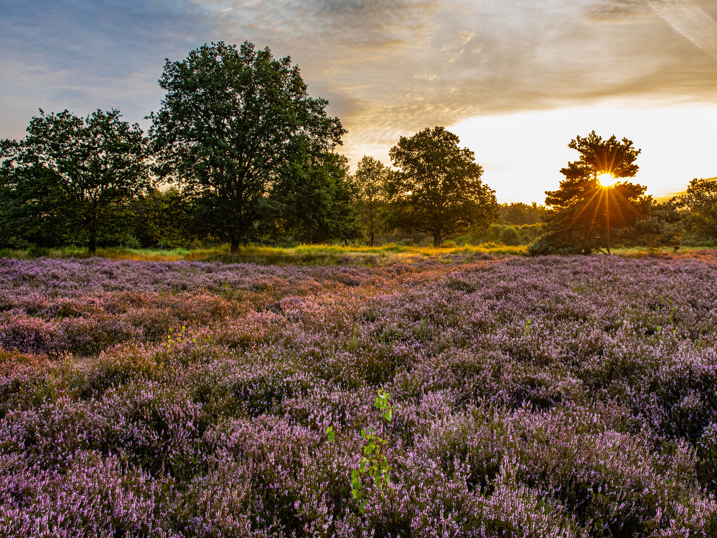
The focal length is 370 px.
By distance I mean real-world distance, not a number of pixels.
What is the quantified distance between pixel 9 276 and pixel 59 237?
2455cm

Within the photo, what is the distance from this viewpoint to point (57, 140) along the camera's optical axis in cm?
2148

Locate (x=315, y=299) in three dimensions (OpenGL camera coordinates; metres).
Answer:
(-0.94, -0.69, -8.68)

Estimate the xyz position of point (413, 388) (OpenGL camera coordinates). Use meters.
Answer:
(0.56, -1.19, -3.64)

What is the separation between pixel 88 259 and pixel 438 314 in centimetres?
1389

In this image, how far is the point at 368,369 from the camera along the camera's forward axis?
426 centimetres

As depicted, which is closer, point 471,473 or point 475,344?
point 471,473

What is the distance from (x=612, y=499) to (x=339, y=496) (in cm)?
158

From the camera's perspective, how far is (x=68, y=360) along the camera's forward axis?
185 inches

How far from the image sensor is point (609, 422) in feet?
9.20

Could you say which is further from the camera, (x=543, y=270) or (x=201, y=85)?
(x=201, y=85)

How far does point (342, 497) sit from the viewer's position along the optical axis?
2.14m

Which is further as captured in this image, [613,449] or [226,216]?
[226,216]

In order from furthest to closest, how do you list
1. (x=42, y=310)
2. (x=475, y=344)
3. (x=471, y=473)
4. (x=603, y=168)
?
(x=603, y=168), (x=42, y=310), (x=475, y=344), (x=471, y=473)

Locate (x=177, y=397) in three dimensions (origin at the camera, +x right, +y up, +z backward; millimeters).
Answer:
(-1544, -1114, -3391)

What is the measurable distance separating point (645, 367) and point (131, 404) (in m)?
4.90

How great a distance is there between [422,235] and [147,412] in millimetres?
71465

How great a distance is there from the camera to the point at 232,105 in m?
22.7

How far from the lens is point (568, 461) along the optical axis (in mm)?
2191

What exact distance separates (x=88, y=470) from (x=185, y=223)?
23.8 metres

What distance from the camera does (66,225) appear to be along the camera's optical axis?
21.1m

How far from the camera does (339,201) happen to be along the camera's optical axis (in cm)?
2737

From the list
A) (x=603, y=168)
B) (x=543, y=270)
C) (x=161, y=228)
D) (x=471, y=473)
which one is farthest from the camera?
(x=161, y=228)
